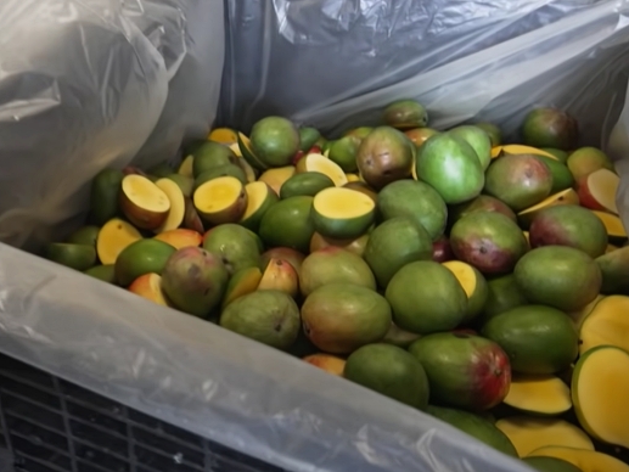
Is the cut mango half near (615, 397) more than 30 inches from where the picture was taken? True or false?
true
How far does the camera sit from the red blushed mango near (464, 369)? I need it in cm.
Roughly 100.4 centimetres.
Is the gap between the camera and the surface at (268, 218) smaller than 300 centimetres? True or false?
true
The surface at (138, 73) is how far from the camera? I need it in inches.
Close to 48.9 inches.
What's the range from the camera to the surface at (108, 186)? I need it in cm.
It's roughly 122.9 centimetres from the lens.
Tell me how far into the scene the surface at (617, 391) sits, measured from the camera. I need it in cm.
The surface at (617, 391) sits about 103.4 centimetres away.
